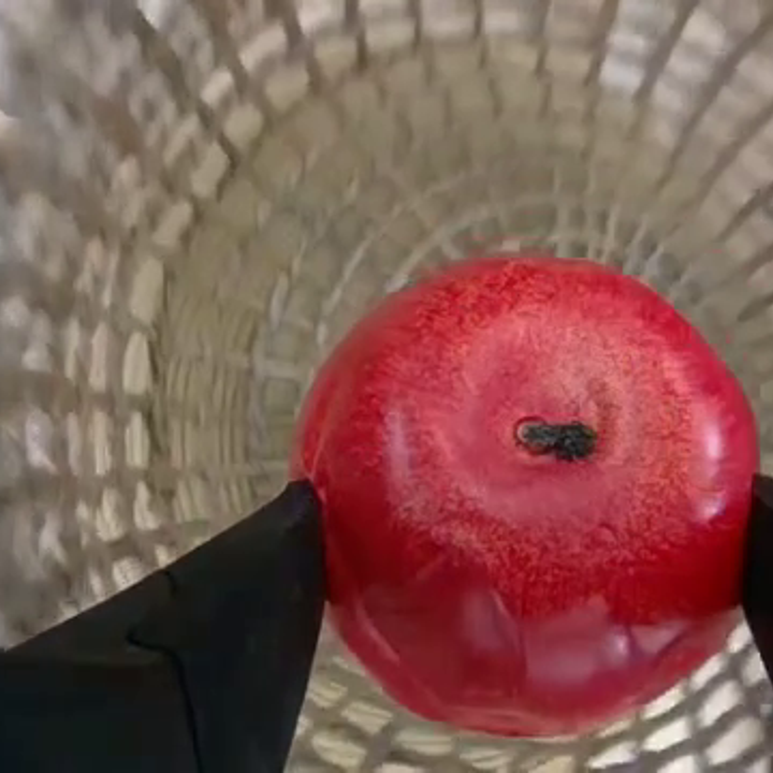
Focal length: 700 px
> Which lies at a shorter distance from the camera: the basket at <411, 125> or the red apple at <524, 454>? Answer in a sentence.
For the basket at <411, 125> versus the red apple at <524, 454>, closer to the camera is the red apple.
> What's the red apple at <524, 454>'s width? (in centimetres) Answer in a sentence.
The breadth of the red apple at <524, 454> is about 6.5 centimetres.
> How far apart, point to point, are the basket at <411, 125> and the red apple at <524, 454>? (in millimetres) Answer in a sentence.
As the crow flies, the basket at <411, 125> to the red apple at <524, 454> is 253 millimetres.
